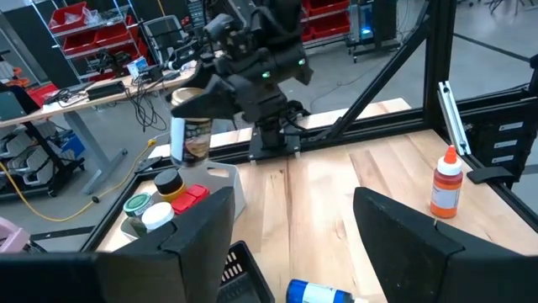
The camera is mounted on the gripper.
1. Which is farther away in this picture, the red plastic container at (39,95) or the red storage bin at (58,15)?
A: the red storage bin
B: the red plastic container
A
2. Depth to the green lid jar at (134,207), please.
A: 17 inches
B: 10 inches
A
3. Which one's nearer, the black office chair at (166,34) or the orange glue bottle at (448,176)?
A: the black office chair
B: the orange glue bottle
B
